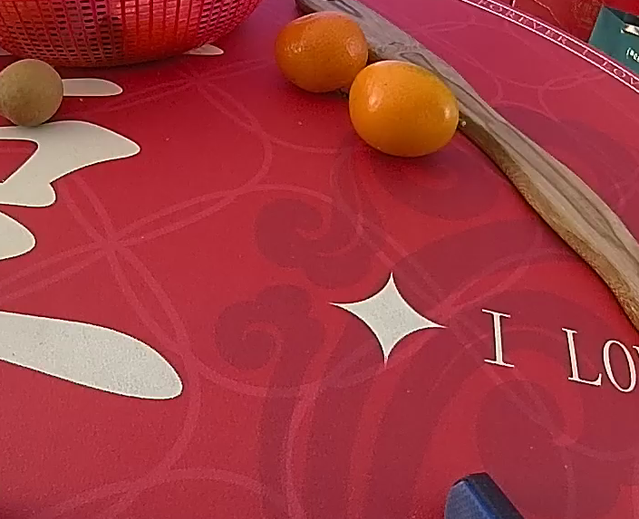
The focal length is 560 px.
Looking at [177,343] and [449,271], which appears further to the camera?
[449,271]

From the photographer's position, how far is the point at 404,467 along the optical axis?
12.0 centimetres

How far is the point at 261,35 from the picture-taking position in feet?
0.818

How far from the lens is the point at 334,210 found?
0.565 ft

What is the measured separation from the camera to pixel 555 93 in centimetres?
26.2

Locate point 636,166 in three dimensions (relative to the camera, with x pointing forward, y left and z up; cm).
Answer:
(23.2, -15.1, 4.6)

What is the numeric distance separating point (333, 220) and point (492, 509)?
9.8cm

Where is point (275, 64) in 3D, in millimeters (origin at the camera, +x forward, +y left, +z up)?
(230, 17, 84)

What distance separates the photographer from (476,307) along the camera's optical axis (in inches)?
6.11

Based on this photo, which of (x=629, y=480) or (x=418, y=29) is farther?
(x=418, y=29)

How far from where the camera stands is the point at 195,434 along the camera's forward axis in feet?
0.383

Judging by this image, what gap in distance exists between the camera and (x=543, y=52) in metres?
0.300

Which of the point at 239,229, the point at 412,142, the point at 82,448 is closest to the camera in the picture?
the point at 82,448

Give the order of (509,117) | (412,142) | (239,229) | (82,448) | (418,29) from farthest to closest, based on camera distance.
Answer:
(418,29)
(509,117)
(412,142)
(239,229)
(82,448)

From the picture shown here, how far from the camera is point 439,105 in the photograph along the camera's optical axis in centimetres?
17.9

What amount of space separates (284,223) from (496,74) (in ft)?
0.530

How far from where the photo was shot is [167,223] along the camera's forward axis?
6.23 inches

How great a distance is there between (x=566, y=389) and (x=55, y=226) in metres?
0.153

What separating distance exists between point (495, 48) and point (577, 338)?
19.2 centimetres

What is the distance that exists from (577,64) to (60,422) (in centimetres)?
32.7

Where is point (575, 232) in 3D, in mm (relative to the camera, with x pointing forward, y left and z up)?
(175, -87, 11)

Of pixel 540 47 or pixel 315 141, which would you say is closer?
pixel 315 141

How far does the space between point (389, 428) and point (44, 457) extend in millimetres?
79
